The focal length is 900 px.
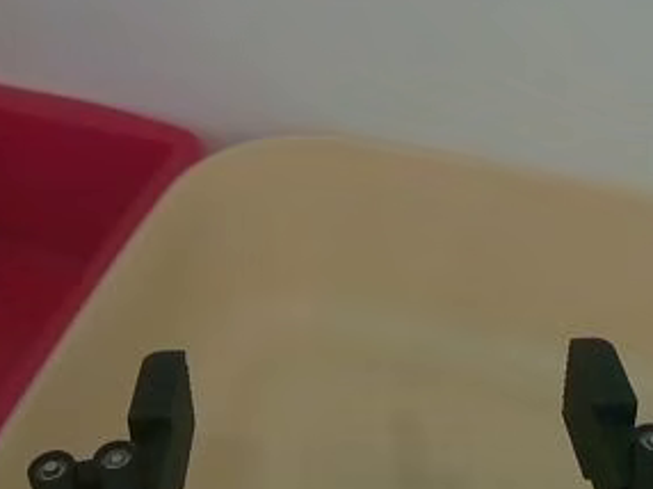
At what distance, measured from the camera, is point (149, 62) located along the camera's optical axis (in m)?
0.332

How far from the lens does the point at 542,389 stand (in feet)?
1.090

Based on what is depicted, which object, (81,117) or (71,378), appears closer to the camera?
(71,378)

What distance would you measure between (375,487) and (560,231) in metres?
0.107

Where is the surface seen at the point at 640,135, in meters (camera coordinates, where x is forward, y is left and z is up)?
(0.295, -0.105, 0.036)

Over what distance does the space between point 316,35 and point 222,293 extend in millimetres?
98

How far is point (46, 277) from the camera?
1.157ft

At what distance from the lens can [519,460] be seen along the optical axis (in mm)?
311

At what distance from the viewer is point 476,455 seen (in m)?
0.311

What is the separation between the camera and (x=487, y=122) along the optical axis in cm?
30.9

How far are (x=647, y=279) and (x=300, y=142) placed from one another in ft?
0.432

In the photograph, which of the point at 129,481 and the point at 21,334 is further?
the point at 21,334

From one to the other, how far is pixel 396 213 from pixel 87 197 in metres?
0.118

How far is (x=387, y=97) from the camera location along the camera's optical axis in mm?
315

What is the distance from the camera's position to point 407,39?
0.981 ft

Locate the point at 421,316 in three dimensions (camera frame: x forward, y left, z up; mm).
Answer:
(343, -36, -27)

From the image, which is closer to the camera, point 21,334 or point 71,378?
point 71,378

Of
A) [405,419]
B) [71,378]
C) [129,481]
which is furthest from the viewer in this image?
[405,419]

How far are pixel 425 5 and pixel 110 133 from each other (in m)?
0.122

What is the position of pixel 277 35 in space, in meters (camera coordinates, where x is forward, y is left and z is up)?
(0.312, 0.017, 0.074)

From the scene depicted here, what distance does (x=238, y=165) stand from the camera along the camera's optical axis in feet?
1.006

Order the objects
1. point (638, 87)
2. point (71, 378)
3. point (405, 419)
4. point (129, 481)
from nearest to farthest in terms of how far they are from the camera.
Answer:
point (129, 481)
point (71, 378)
point (638, 87)
point (405, 419)

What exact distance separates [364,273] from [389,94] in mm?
68
